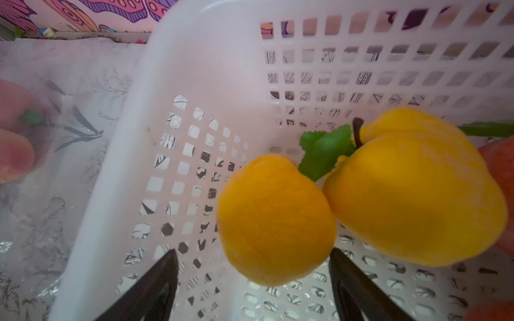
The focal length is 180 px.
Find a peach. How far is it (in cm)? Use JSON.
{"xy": [275, 219], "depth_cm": 8.5}
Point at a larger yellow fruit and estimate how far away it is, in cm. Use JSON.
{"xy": [411, 194], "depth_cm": 7.5}
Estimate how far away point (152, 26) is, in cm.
27.1
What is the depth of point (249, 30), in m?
0.10
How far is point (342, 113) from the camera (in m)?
0.14
